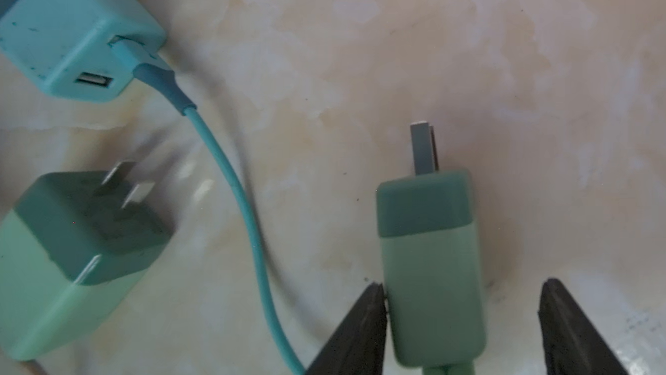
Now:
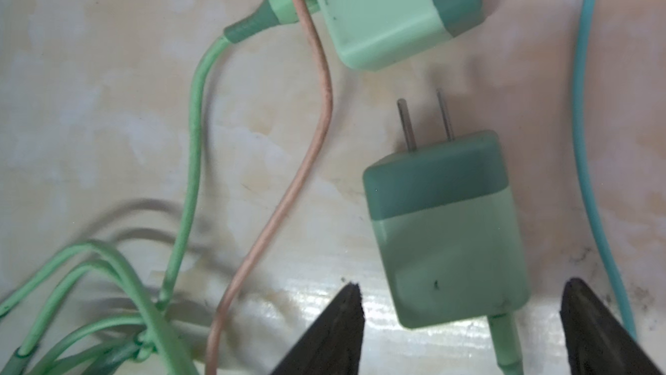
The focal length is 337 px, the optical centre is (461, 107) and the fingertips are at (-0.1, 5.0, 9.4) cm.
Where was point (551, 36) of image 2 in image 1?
[232, 219]
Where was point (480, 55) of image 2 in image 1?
[181, 266]
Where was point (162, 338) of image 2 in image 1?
out of view
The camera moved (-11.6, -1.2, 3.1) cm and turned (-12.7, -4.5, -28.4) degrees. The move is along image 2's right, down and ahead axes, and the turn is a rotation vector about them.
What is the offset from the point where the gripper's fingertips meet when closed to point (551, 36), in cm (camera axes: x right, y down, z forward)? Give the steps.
Same point in image 1: (232, 219)
Lens distortion: small
With the camera's turn undone = (232, 219) rotated by (12.7, 4.5, 28.4) degrees = (264, 33)
Shift in x = 264 − 551 = -287 px
Pixels from centre = 264 − 461 = -197 px
Depth = (focal length × move right − pixels from centre × move ahead) / shift = (337 × (-11.6) − (-197) × 3.1) / (-287) = (-3909.2 − (-610.7)) / (-287) = -3298.5 / (-287) = 11.5 cm
Right of the camera = (x − centre x) × depth / focal length = (551 − 461) × 11.5 / 337 = 3.1 cm
Down from the camera = (y − centre y) × depth / focal length = (36 − 107) × 11.5 / 337 = -2.4 cm
From the fingertips = (right, down, depth) − fingertips = (3.1, -2.4, 11.5) − (-0.1, 5.0, 9.4) = (3.2, -7.4, 2.1) cm
Is that point where the fingertips would close? no
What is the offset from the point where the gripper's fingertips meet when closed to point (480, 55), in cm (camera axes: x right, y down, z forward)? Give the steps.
Same point in image 1: (181, 266)
Lens distortion: small
With the camera's turn undone = (181, 266) rotated by (12.7, 4.5, 28.4) degrees = (210, 50)
Shift in x = 210 − 480 = -270 px
Pixels from centre = 210 − 461 = -251 px
Depth = (focal length × move right − pixels from centre × move ahead) / shift = (337 × (-11.6) − (-251) × 3.1) / (-270) = (-3909.2 − (-778.1)) / (-270) = -3131.1 / (-270) = 11.6 cm
Right of the camera = (x − centre x) × depth / focal length = (480 − 461) × 11.6 / 337 = 0.7 cm
Down from the camera = (y − centre y) × depth / focal length = (55 − 107) × 11.6 / 337 = -1.8 cm
From the fingertips = (right, down, depth) − fingertips = (0.7, -1.8, 11.6) − (-0.1, 5.0, 9.4) = (0.8, -6.8, 2.2) cm
Is that point where the fingertips would close? no
